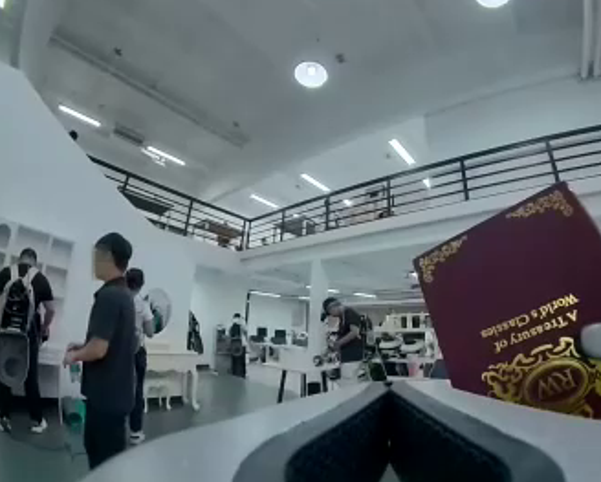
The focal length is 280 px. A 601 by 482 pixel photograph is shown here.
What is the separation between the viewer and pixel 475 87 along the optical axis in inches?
145.95

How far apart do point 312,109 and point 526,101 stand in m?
4.34

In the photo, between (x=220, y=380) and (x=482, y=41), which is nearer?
(x=482, y=41)

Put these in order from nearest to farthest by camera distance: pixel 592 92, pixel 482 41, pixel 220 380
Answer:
pixel 592 92
pixel 482 41
pixel 220 380

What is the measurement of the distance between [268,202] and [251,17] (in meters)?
6.46

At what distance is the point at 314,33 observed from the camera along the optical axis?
14.115ft

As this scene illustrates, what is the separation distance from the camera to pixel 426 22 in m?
3.61

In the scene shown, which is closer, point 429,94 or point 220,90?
point 429,94

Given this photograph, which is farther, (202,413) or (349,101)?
(349,101)

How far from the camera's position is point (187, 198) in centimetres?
588.6

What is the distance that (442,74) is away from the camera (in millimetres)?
4114

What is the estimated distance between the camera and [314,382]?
4.22 meters

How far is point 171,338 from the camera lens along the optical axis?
3839 millimetres

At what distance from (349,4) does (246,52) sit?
2.14 m

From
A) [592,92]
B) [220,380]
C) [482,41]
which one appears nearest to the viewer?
[592,92]

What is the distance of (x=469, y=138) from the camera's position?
3.77 metres

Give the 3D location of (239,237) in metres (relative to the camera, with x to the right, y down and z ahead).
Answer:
(-1.545, -0.093, 7.158)

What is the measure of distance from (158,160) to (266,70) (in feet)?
15.44

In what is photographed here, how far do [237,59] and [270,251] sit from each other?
3897 mm

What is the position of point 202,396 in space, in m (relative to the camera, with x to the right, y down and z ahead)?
(-1.630, 2.378, 4.084)

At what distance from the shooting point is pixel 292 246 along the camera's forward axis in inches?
210.31

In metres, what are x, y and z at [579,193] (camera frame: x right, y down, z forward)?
(3.129, -0.600, 2.109)

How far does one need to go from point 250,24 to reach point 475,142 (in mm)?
4377
